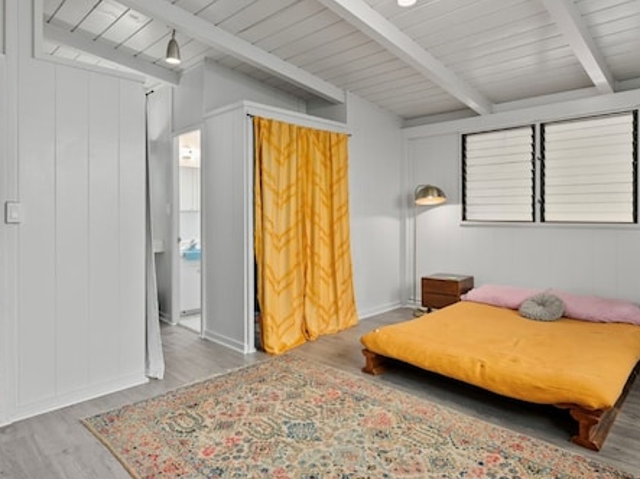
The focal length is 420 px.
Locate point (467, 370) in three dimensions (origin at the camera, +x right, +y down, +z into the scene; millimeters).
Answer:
(939, 826, 2727)

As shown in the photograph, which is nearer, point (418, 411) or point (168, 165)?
point (418, 411)

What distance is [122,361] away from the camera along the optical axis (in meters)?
3.09

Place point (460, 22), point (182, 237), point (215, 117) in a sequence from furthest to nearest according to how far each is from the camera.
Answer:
point (182, 237), point (215, 117), point (460, 22)

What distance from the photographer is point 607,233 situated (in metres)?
4.01

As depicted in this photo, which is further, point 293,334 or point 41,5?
point 293,334

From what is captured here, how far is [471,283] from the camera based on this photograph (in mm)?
4835

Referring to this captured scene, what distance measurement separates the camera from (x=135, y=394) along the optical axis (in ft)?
9.78

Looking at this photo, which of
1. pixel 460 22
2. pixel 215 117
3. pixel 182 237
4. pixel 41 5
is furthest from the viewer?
pixel 182 237

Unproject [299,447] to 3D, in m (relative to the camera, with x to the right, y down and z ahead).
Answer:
(-0.10, 1.08, 2.27)

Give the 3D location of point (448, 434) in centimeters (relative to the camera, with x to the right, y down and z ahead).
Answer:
(71, 107, 238)

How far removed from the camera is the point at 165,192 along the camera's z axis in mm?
4845

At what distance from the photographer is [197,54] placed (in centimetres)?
400

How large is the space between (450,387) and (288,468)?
1440mm

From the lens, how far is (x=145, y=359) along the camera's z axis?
10.7ft

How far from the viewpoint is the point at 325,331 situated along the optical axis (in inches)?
172

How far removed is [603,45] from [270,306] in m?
3.51

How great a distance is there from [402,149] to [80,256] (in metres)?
3.95

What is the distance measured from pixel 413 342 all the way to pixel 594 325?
1.61 m

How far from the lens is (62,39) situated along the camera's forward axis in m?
3.64

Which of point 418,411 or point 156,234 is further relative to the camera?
point 156,234

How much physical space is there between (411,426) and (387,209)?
3204mm

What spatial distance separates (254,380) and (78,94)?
2308mm
